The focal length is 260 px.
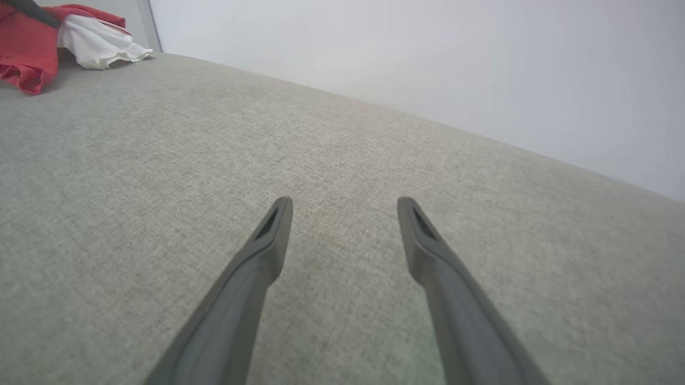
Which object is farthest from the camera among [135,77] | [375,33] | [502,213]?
[375,33]

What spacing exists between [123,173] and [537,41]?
1.554 ft

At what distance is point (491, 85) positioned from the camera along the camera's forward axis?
1.279ft

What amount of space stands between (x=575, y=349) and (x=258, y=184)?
0.154 meters

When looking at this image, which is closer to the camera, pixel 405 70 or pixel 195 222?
pixel 195 222

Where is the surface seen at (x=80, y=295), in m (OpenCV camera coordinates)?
(-0.094, 0.038, 0.089)

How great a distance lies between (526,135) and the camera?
0.397 meters

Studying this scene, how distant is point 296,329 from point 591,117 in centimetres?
46.9

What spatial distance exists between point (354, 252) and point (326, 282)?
1.9 cm

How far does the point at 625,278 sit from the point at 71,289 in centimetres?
23.6

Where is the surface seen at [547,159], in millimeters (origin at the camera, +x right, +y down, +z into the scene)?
(176, -26, 217)

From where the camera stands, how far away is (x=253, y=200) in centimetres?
13.5

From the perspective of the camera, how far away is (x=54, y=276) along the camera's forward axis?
9.3 centimetres

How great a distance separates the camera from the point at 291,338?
3.30 inches

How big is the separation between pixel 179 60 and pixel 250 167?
0.352m

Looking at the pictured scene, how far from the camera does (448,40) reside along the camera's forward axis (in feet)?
1.285

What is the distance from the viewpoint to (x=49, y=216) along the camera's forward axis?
115 mm

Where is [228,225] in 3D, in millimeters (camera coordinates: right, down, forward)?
(-52, 16, 120)

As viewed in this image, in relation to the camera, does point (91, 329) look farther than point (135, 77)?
No

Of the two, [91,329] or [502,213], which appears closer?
[91,329]

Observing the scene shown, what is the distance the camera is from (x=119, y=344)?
0.078 m

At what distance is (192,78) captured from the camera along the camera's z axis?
0.301 meters

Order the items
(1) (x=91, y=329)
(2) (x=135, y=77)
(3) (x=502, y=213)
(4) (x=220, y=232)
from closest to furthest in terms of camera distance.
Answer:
1. (1) (x=91, y=329)
2. (4) (x=220, y=232)
3. (3) (x=502, y=213)
4. (2) (x=135, y=77)
